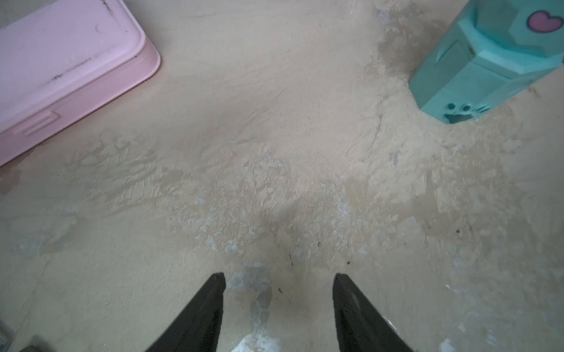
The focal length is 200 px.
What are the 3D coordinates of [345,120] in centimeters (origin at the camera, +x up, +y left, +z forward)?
(4.2, -5.5, 16.5)

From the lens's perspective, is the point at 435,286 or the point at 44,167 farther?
the point at 44,167

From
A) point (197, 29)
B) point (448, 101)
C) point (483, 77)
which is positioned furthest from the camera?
point (197, 29)

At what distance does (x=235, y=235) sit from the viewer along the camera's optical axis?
141 mm

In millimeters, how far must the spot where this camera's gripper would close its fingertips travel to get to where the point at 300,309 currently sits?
46

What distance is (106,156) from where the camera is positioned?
6.30 inches

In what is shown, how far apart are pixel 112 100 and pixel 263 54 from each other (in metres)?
0.139

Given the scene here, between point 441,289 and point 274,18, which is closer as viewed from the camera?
point 441,289

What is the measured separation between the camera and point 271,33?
0.193 meters

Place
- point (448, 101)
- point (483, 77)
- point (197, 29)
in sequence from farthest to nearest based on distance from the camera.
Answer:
point (197, 29), point (448, 101), point (483, 77)

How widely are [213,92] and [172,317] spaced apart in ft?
0.528

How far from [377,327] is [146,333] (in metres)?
0.139

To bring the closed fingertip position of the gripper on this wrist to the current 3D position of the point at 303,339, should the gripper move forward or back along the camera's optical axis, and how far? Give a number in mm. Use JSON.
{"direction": "forward", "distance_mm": 27}

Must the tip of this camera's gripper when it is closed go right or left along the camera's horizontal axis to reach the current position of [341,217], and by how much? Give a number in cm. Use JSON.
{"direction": "right", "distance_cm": 4.5}

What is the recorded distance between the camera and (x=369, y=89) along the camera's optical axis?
17.3cm

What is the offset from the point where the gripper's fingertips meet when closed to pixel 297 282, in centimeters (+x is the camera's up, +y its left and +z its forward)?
(-1.6, -1.2, 3.6)

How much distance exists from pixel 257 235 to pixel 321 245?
0.148 ft

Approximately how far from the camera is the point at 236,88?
0.576 ft

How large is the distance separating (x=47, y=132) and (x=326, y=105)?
22.7 centimetres

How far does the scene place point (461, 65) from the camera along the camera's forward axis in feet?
0.411

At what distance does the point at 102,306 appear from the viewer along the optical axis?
0.424ft

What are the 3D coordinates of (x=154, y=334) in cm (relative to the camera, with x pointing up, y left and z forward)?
(-9.4, 7.8, 12.4)

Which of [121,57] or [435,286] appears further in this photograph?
[121,57]

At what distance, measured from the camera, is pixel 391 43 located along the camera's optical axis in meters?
0.186

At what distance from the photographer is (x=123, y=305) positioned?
129 millimetres

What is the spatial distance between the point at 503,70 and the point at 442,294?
13.2cm

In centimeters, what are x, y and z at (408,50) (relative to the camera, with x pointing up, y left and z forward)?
(10.8, -12.1, 18.4)
